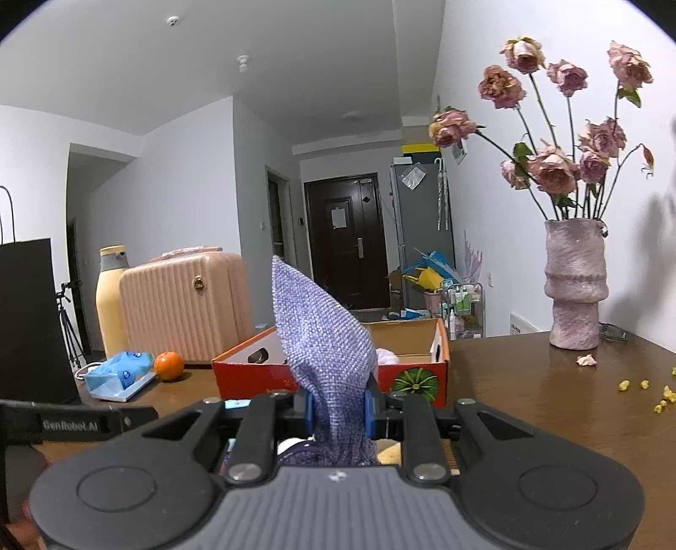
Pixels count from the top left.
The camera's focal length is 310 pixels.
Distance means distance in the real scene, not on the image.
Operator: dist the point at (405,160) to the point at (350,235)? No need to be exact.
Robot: 2.1 meters
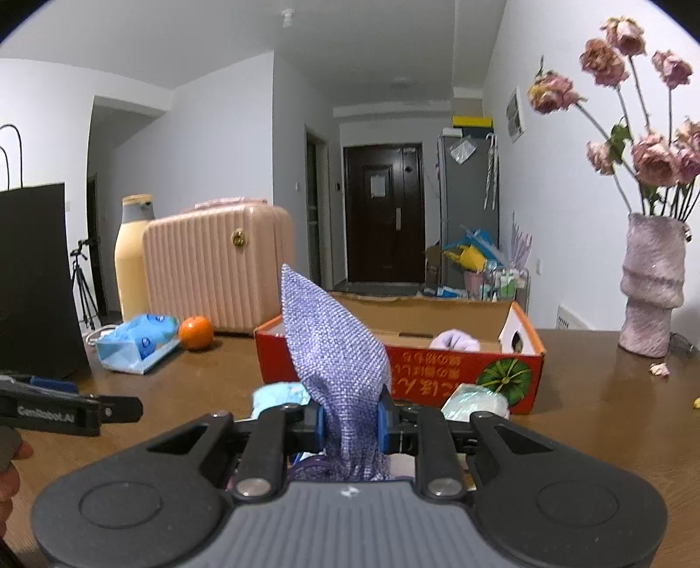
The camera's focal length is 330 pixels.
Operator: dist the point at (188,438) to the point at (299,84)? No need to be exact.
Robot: 3.8 meters
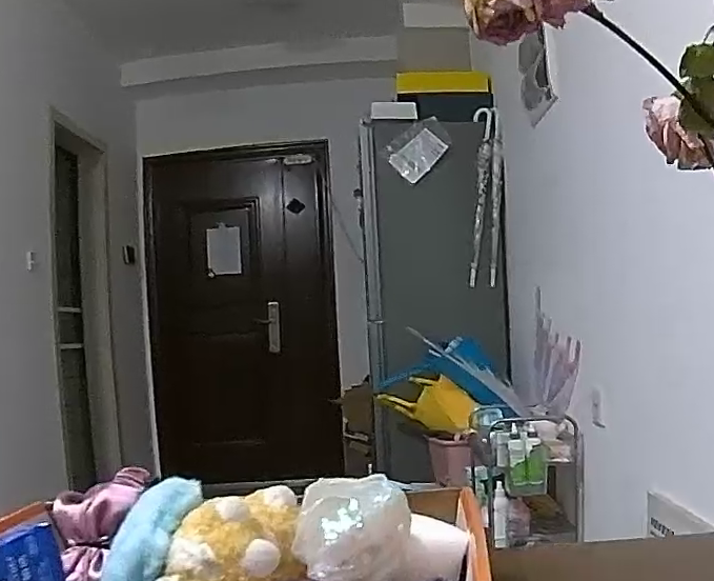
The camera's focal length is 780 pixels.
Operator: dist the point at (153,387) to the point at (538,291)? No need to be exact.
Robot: 3.1 meters
